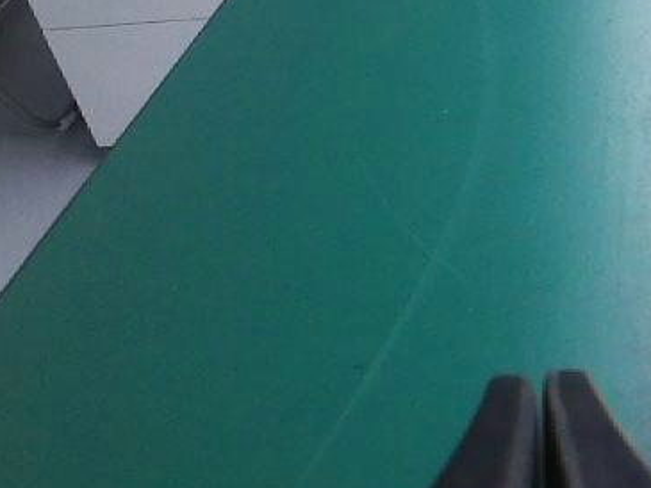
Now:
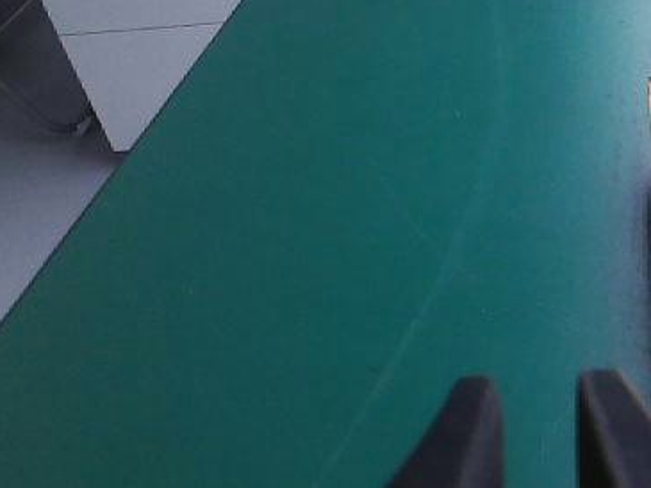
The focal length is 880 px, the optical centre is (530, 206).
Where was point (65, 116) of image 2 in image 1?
[49, 112]
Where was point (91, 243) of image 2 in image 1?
[73, 239]
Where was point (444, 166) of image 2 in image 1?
[431, 164]
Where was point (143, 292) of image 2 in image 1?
[125, 290]
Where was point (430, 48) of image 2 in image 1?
[418, 46]
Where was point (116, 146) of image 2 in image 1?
[100, 142]
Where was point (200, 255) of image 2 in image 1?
[184, 252]
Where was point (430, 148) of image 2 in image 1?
[417, 146]
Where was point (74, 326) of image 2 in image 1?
[54, 324]
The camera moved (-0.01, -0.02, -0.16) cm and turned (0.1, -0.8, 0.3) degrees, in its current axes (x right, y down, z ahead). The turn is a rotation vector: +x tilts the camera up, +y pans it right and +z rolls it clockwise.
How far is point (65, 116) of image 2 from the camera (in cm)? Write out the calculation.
In image 1: (49, 112)
Lens distortion: small
Corrected for the turn = (49, 112) rotated by (-0.1, 0.8, -0.3) degrees = (64, 117)
Shift in x = 64 - 65 = -1 px, too small to triangulate
Estimated depth ≈ 200.9 cm
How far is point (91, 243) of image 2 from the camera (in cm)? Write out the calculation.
In image 1: (73, 239)
Lens distortion: small
Corrected for the turn = (73, 239) rotated by (-0.1, 0.8, -0.3) degrees = (89, 243)
Shift in x = 89 - 91 = -2 px, too small to triangulate
Estimated depth ≈ 41.9 cm
